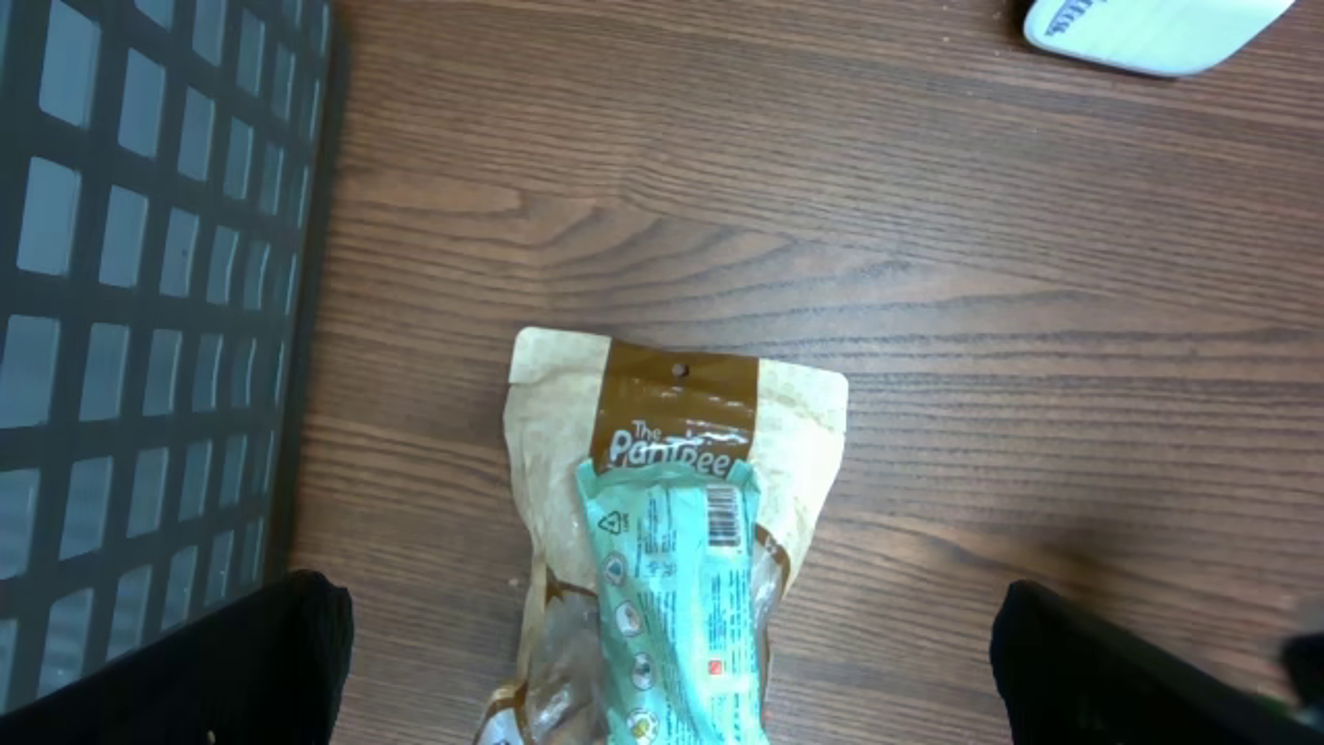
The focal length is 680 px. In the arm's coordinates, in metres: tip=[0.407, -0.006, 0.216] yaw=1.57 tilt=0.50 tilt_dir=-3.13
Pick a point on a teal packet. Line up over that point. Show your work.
Teal packet: pixel (669, 514)
Going straight down, the gripper lands at: (664, 474)
Error right in the picture: about 0.002 m
Error up in the picture: about -0.015 m
Picture right, in the arm's axes = (cos(yaw), sin(yaw)) = (cos(1.57), sin(1.57)) = (0.001, 1.000)
Picture up, in the arm's axes = (-sin(yaw), cos(yaw)) = (-1.000, 0.001)
Move = error right * picture right + error up * picture up = 0.002 * (0.001, 1.000) + (-0.015) * (-1.000, 0.001) = (0.015, 0.002) m
New position = tip + move = (0.407, -0.006) + (0.015, 0.002) = (0.422, -0.004) m
Distance to move = sqrt(0.015^2 + 0.002^2) = 0.015 m
Lined up already (within 0.02 m)? 0.015 < 0.02, so yes
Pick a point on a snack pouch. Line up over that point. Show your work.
Snack pouch: pixel (623, 404)
Going straight down, the gripper lands at: (664, 474)
Error right in the picture: about -0.018 m
Error up in the picture: about 0.028 m
Picture right, in the arm's axes = (cos(yaw), sin(yaw)) = (cos(1.57), sin(1.57)) = (0.001, 1.000)
Picture up, in the arm's axes = (-sin(yaw), cos(yaw)) = (-1.000, 0.001)
Move = error right * picture right + error up * picture up = -0.018 * (0.001, 1.000) + 0.028 * (-1.000, 0.001) = (-0.028, -0.018) m
New position = tip + move = (0.407, -0.006) + (-0.028, -0.018) = (0.379, -0.024) m
Distance to move = sqrt((-0.028)^2 + (-0.018)^2) = 0.033 m
Lined up already (within 0.02 m)? 0.033 >= 0.02, so no
